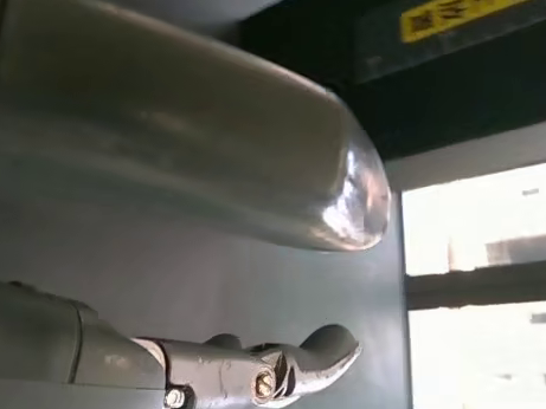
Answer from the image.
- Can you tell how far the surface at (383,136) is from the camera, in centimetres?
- 23.8 cm
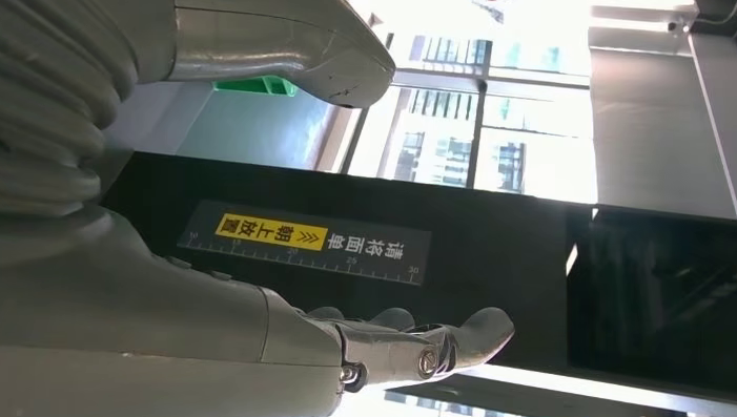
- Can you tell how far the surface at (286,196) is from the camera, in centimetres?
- 34.9 cm
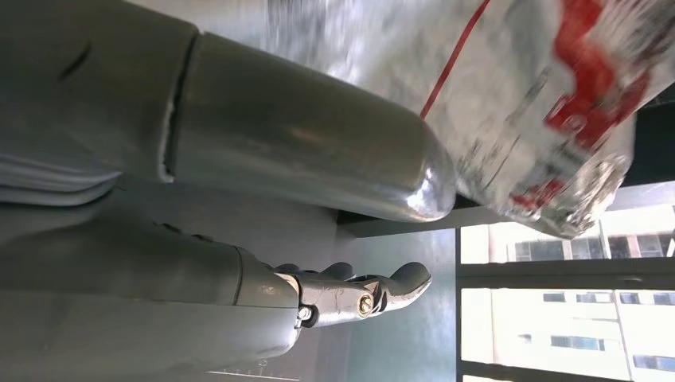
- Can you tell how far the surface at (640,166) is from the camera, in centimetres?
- 17.7 cm
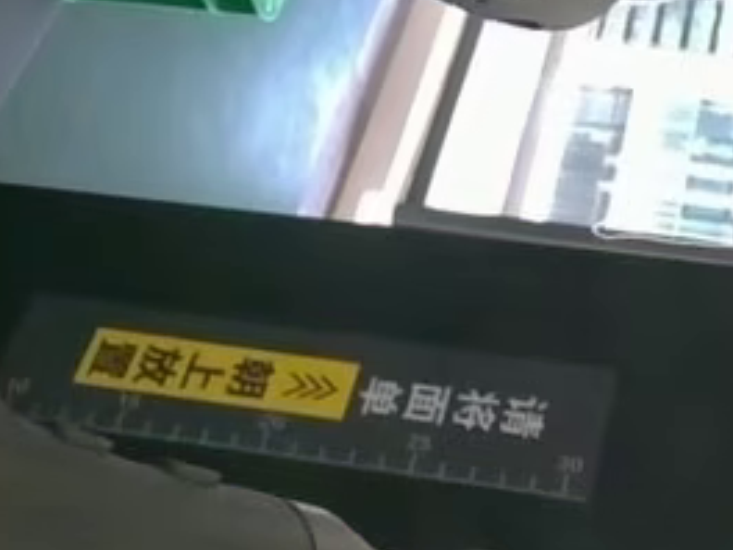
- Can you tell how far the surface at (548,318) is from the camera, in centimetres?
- 35.7 cm
